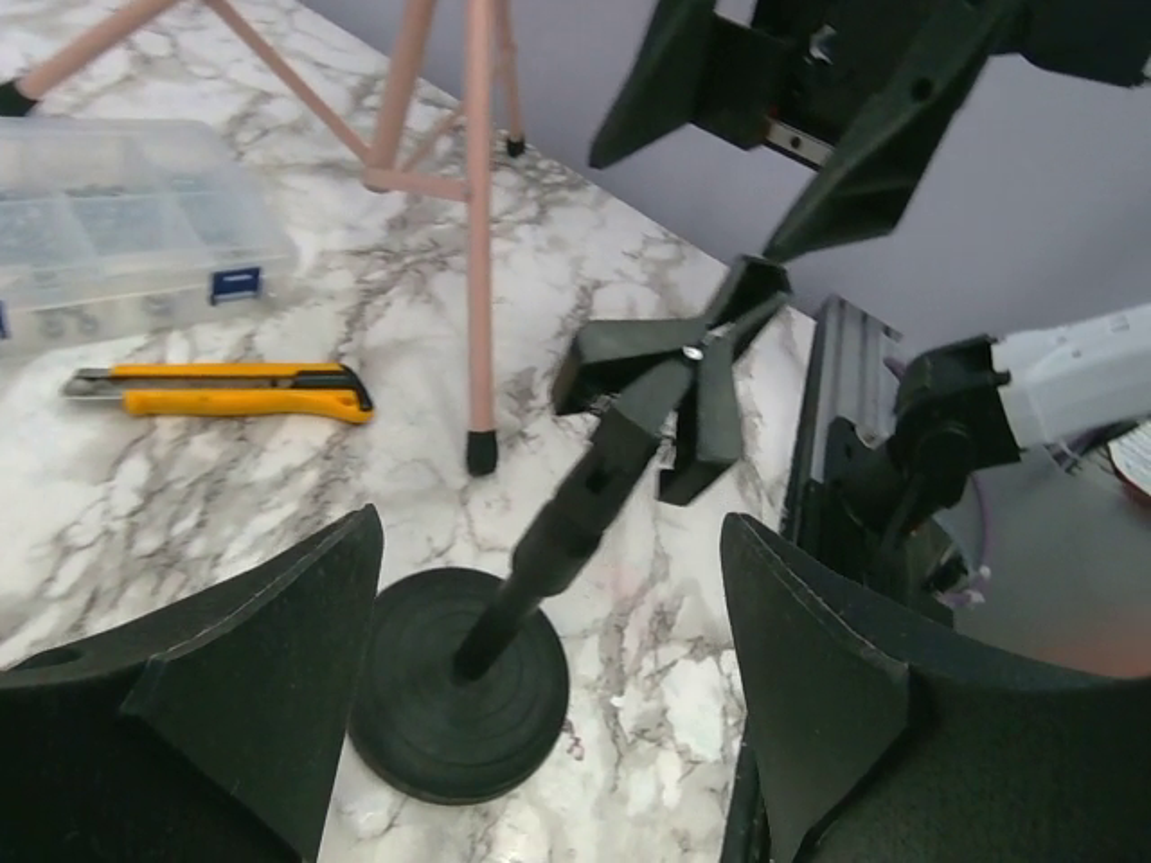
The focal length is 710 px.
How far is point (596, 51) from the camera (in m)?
0.674
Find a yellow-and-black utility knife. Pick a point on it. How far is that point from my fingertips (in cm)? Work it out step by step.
Where the fingertips would meet: pixel (549, 529), depth ≈ 14.9 cm
Yellow-and-black utility knife: pixel (205, 387), depth ≈ 36.3 cm
Ahead = object depth - fingertip depth = 36.3 - 14.9 = 21.4 cm
Right of the fingertips ≈ -18.8 cm
Down from the fingertips ≈ -4.6 cm
Total distance = √(ahead² + right² + down²) = √(21.4² + (-18.8)² + (-4.6)²) = 28.9 cm
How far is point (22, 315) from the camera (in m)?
0.326
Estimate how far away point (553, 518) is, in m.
0.228
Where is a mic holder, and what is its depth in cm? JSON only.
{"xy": [461, 705], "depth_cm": 31.1}
